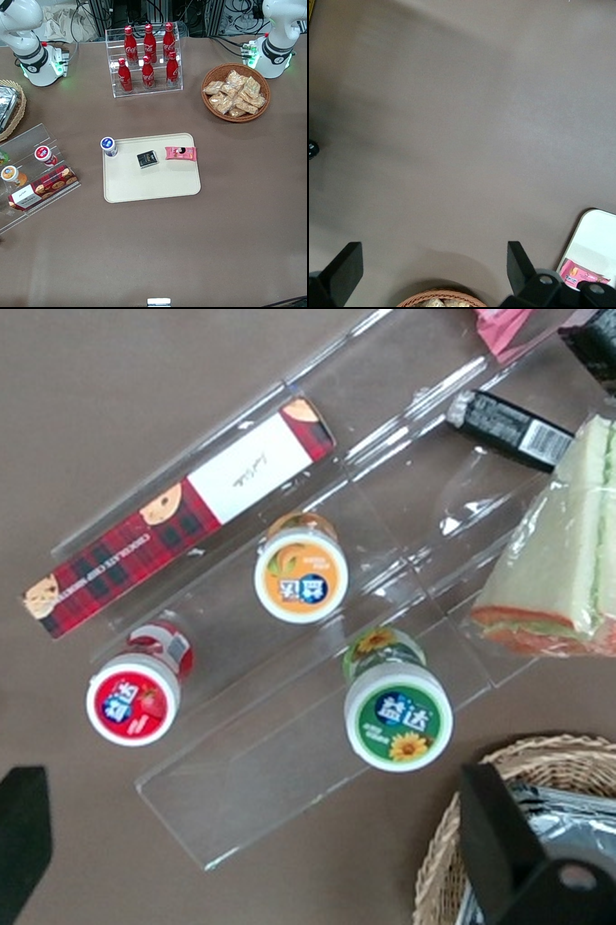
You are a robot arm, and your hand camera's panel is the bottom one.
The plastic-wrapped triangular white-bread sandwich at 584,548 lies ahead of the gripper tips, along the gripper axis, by 19.1cm.
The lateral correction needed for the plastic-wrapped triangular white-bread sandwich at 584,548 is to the right.
